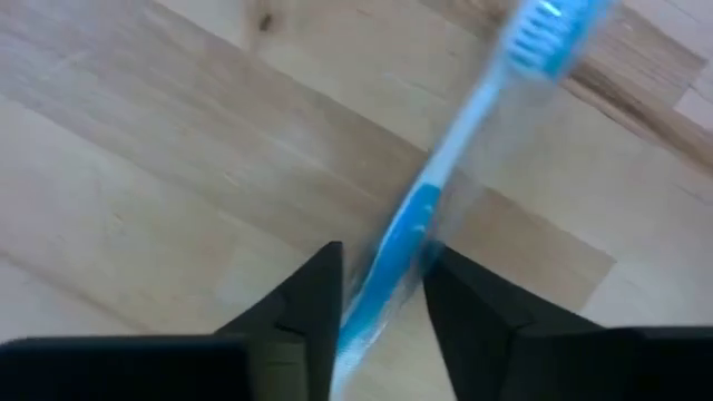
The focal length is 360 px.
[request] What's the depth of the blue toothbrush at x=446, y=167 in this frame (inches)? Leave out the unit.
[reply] 4.1
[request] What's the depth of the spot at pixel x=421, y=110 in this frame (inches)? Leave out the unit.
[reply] 4.0
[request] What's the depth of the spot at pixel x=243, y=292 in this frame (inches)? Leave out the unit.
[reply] 4.5
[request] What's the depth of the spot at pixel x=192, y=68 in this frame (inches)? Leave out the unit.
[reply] 4.0
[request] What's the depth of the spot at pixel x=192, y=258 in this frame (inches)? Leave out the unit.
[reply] 4.4
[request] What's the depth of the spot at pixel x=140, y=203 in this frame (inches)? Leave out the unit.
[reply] 4.3
